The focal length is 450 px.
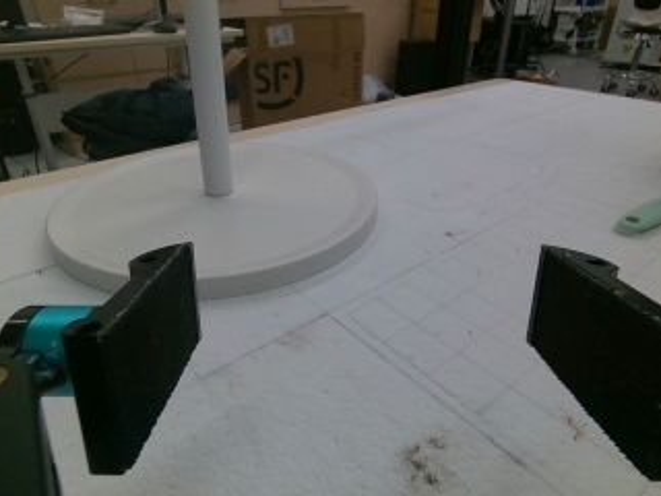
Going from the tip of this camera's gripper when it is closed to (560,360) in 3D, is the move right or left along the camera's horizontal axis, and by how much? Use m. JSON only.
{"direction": "right", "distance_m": 0.040}

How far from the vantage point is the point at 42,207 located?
12.12 inches

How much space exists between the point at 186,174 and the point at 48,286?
136 mm

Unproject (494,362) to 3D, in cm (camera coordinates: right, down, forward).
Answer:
(6.7, 4.7, 18.3)

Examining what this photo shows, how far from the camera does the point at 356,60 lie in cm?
193.8

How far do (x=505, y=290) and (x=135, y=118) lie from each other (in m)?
1.064

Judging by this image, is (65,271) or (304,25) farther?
(304,25)

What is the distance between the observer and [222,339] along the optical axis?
0.193 m

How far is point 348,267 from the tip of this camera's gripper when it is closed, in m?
0.132

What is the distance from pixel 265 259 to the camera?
0.752ft

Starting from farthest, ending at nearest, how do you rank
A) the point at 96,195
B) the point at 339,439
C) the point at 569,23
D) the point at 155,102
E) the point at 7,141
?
1. the point at 569,23
2. the point at 7,141
3. the point at 155,102
4. the point at 96,195
5. the point at 339,439

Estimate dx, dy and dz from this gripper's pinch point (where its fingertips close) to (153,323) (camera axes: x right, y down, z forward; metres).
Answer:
(-0.040, 0.008, -0.031)

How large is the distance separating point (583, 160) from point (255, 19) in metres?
1.552

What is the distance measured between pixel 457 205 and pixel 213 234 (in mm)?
171

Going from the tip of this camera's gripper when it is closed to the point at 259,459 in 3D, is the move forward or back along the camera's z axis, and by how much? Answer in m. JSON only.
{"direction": "forward", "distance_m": 0.029}

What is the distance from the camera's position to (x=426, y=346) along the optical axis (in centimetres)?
19.1

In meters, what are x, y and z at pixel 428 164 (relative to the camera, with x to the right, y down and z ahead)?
(0.085, -0.073, 0.392)

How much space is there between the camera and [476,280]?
0.777 ft

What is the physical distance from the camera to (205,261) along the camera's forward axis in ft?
0.741

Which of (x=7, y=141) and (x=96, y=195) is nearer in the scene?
(x=96, y=195)

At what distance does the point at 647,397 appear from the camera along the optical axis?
0.229 feet

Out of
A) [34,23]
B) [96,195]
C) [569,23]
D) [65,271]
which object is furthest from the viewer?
[569,23]

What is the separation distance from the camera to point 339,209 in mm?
281

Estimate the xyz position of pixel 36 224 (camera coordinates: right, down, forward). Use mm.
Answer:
(-192, -15, 284)

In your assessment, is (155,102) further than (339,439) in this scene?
Yes

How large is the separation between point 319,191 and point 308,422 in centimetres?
18.1

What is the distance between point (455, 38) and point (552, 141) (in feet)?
5.809
